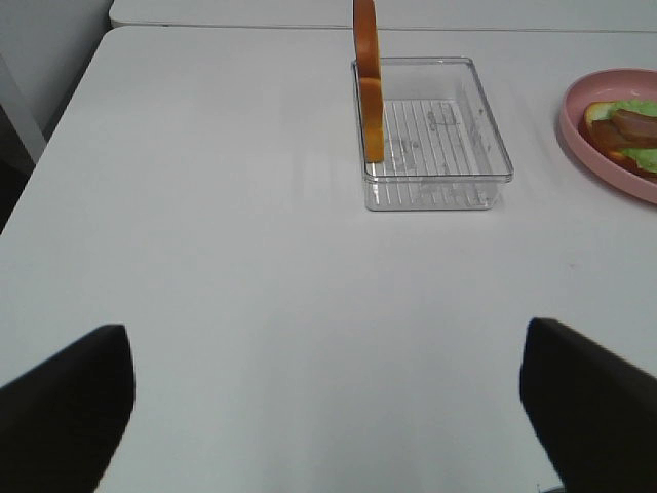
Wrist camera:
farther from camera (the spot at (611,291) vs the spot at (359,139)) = spot at (359,139)
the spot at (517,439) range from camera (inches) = 14
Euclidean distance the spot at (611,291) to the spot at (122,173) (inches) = 18
